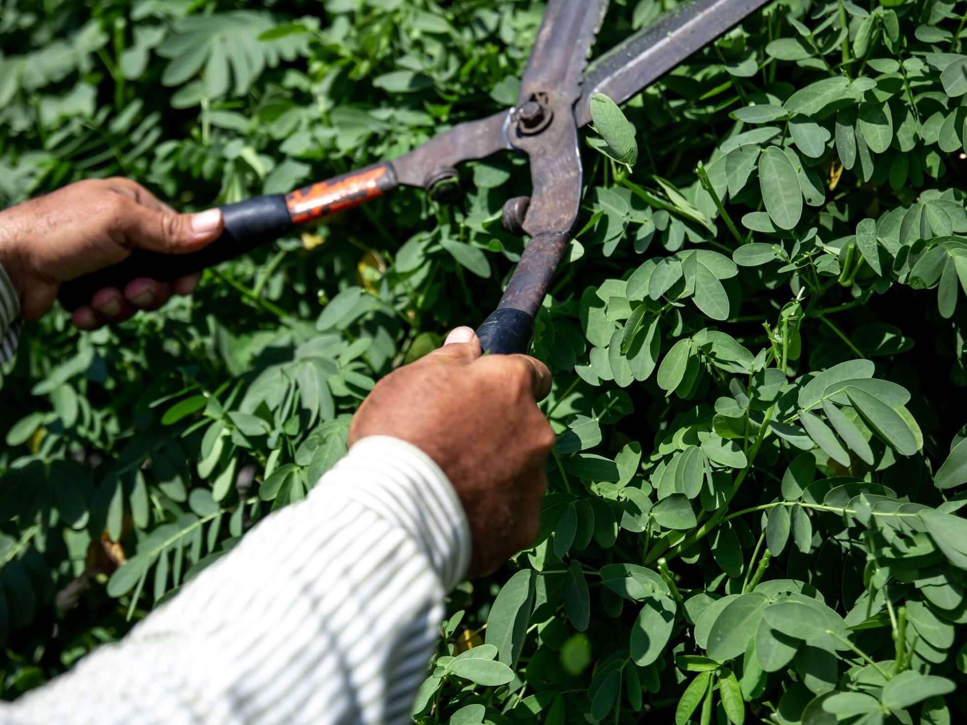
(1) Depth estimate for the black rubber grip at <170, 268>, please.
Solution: 739 mm
